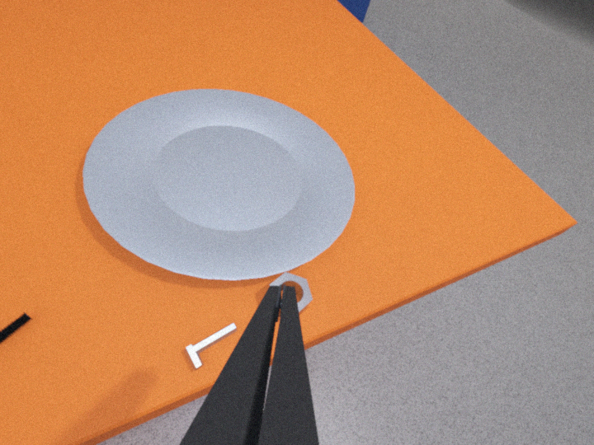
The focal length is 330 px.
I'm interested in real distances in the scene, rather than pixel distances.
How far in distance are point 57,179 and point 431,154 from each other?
43.8cm

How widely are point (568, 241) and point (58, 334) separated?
6.367ft

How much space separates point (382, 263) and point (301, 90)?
29.4 centimetres

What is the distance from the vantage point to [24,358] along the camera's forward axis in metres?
0.214

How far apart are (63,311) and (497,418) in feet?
3.860

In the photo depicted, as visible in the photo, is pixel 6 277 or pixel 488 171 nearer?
pixel 6 277

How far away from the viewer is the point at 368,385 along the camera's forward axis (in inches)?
37.30

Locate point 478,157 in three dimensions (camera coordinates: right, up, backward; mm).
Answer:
(263, 94, -473)

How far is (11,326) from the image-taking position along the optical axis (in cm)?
21.6

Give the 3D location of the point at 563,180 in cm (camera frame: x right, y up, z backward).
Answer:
(150.0, 23.4, -183.7)

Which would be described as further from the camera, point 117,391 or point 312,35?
point 312,35

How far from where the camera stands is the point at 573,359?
1.146 meters

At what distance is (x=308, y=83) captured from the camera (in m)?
0.496

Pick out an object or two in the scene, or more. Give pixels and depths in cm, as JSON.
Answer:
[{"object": "plate", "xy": [219, 184], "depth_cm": 33.3}, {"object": "nut", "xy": [299, 289], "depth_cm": 27.3}, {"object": "hex key", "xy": [206, 344], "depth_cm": 23.6}]

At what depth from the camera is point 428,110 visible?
1.725 ft

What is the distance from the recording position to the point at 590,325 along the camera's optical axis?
49.31 inches

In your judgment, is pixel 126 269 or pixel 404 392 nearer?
pixel 126 269

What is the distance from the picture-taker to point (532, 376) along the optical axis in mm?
1075
